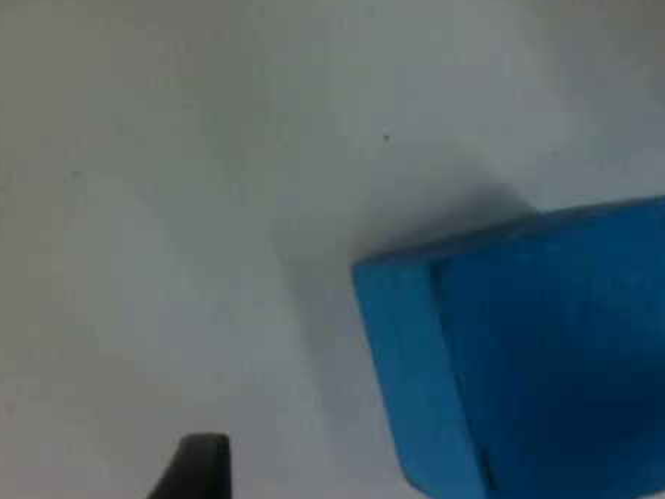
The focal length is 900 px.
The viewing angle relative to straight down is 14 deg.
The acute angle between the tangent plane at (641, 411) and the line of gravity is 87 deg.
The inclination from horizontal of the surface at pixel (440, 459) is 89 deg.
